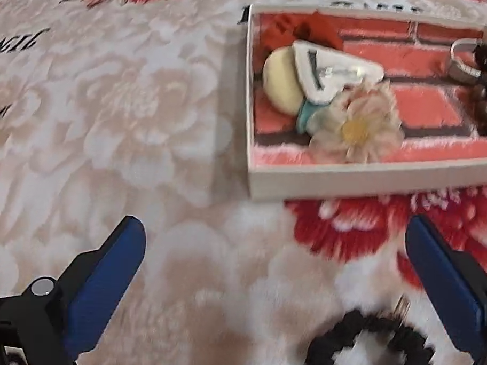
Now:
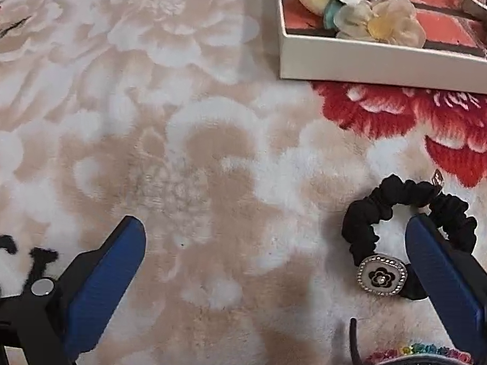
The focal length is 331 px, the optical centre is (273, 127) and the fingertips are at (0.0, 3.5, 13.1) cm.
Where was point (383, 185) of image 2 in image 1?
[345, 321]
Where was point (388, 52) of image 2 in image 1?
[359, 174]
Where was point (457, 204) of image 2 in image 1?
[416, 337]
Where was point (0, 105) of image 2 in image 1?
out of view
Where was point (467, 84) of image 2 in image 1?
[448, 182]
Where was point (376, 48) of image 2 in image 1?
[346, 173]
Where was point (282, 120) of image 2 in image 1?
[252, 248]
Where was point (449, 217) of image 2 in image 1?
[410, 345]
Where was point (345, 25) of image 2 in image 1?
[318, 130]
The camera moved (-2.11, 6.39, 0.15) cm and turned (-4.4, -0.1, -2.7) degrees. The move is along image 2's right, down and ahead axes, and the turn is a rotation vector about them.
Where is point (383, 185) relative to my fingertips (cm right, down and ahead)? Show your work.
In image 1: (345, 321)
Lens distortion: too large to triangulate
Depth ≈ 15.6 cm
Right of the camera ≈ 5.4 cm
Down from the camera ≈ 2.9 cm
From the fingertips = (right, down, depth) - fingertips = (5.4, 2.9, 15.6) - (0.0, 3.5, 13.1) = (5.4, -0.6, 2.5) cm
Is that point where the fingertips would close? no
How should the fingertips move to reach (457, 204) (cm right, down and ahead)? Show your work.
In image 1: (416, 337)
Lens distortion: too large to triangulate
Depth ≈ 14.5 cm
Right of the camera ≈ 9.3 cm
Down from the camera ≈ 3.9 cm
From the fingertips = (right, down, depth) - fingertips = (9.3, 3.9, 14.5) - (0.0, 3.5, 13.1) = (9.3, 0.4, 1.4) cm
Is that point where the fingertips would close? no
